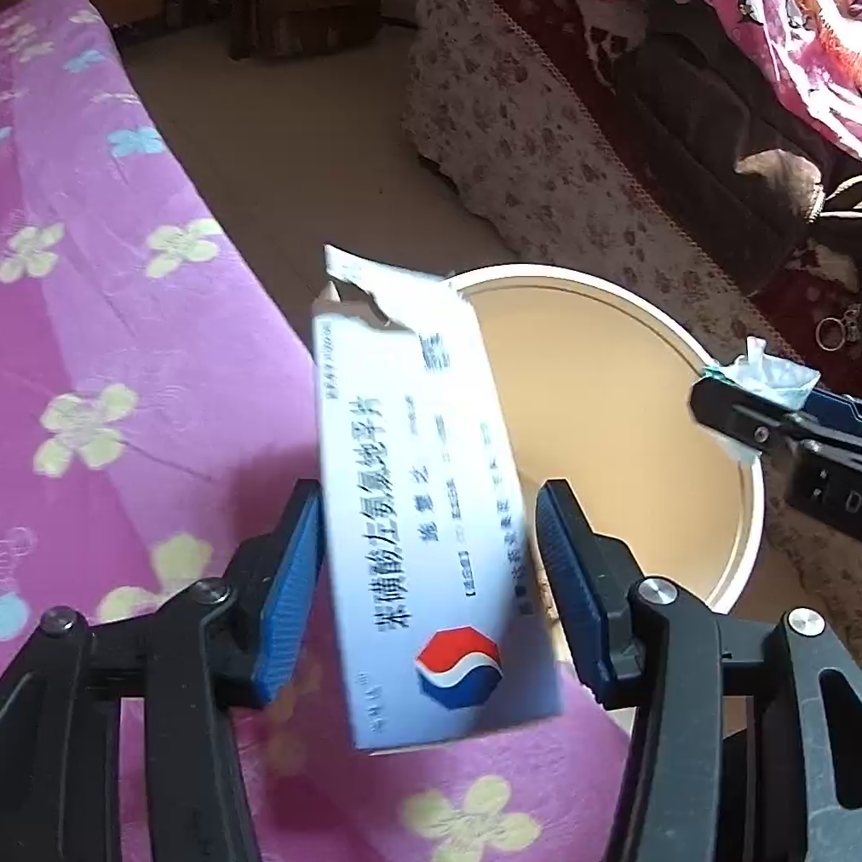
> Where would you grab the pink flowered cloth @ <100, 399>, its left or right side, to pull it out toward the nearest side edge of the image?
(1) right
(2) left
(2)
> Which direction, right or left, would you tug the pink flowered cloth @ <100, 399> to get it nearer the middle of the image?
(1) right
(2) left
(1)
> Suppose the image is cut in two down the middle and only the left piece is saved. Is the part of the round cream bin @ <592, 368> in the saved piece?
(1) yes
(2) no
(2)
